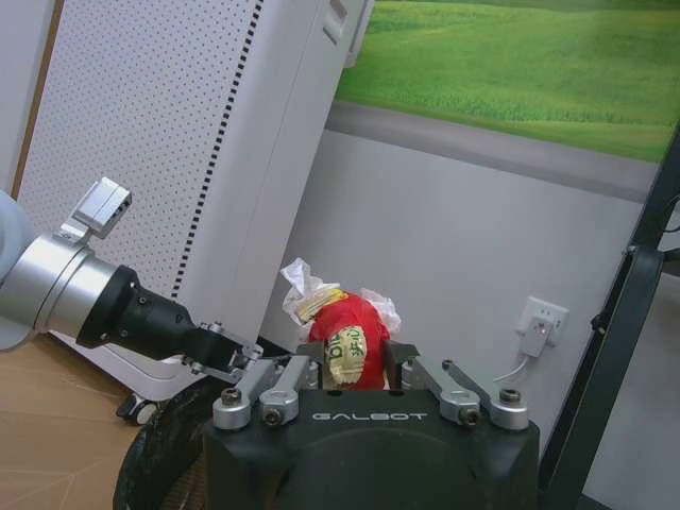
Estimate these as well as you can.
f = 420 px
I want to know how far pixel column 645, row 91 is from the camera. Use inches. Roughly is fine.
33 in

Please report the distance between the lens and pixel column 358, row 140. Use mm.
1114 mm

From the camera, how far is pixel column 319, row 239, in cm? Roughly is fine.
116 cm

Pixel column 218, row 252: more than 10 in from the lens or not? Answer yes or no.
yes

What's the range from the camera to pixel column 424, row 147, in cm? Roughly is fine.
104 cm

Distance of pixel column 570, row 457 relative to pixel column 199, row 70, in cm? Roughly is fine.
87 cm

